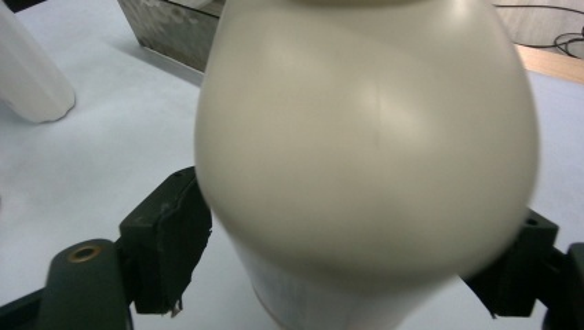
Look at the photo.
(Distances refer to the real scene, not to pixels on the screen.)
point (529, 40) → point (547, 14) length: 11.9 inches
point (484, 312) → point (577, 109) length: 9.1 inches
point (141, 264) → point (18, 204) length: 10.2 inches
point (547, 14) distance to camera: 62.3 inches
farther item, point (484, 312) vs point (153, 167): point (153, 167)
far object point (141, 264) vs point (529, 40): point (529, 40)
